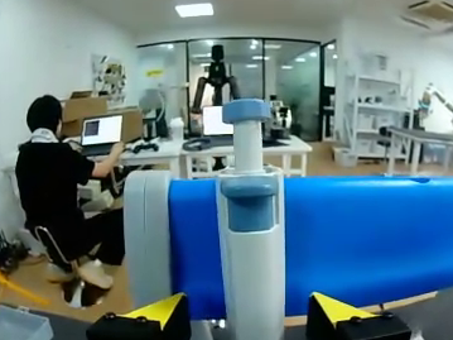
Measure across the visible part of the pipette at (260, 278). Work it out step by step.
Real size ≈ 2.2 cm
Edge pixels: (224, 280), (284, 278)
Size in the image = √((284 - 224)² + (280 - 278)²) = 60 px
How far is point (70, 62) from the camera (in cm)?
257.7
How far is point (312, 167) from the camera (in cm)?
385.6
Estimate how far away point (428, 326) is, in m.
0.311
